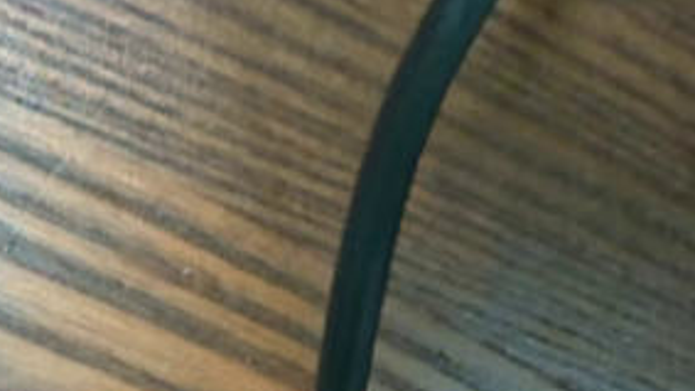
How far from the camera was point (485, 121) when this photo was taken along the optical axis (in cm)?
8.2

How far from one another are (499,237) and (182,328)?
3.6 centimetres

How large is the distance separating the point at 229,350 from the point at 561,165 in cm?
4.1

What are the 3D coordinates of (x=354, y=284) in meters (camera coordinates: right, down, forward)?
(0.001, 0.009, 0.084)

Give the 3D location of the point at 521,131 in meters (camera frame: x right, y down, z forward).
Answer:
(0.018, -0.006, 0.082)

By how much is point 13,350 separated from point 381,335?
4.1 centimetres

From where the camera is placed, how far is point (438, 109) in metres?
0.080

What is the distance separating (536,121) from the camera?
8.2 cm

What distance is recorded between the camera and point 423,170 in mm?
83

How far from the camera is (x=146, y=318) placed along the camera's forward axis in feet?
0.279

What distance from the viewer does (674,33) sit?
81 millimetres

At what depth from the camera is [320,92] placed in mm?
79

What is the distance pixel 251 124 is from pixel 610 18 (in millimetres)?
36

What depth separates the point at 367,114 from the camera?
0.080 metres

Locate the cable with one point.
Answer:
(372,229)
